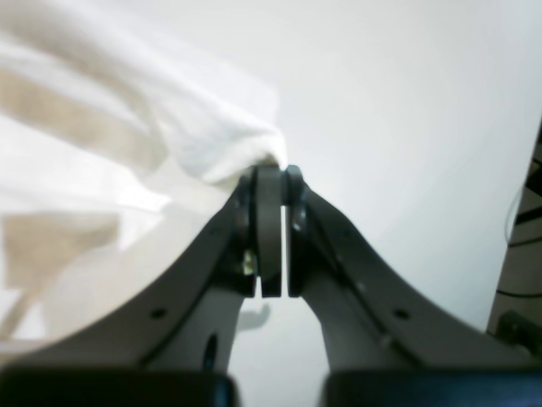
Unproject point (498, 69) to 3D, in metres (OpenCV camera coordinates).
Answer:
(0.230, -0.135, 0.293)

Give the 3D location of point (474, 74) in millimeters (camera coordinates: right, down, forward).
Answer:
(194, -123, 279)

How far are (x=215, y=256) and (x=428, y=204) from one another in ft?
0.81

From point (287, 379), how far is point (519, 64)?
38.4 cm

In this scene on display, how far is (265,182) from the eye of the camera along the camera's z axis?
10.5 centimetres

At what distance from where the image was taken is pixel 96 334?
0.06m

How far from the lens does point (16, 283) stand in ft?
0.53

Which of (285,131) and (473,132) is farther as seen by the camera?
(473,132)

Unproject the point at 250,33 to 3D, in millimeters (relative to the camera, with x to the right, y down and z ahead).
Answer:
(-12, -103, 188)

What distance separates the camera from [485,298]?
31.8 centimetres

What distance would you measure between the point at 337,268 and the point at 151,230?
137mm

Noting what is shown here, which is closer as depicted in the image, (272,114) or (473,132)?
(272,114)

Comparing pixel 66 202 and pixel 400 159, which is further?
pixel 400 159

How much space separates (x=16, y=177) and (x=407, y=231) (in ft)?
0.87

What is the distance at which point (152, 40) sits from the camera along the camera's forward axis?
0.542 ft

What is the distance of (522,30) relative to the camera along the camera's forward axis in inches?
12.11

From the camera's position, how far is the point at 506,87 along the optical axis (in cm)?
30.0

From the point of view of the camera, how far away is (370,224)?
24.4cm

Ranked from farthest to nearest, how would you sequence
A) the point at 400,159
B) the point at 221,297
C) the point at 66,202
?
the point at 400,159
the point at 66,202
the point at 221,297

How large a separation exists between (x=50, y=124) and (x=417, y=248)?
274 millimetres

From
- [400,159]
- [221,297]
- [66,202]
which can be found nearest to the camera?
[221,297]

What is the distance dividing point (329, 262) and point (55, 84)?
162 mm

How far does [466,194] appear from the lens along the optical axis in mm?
287
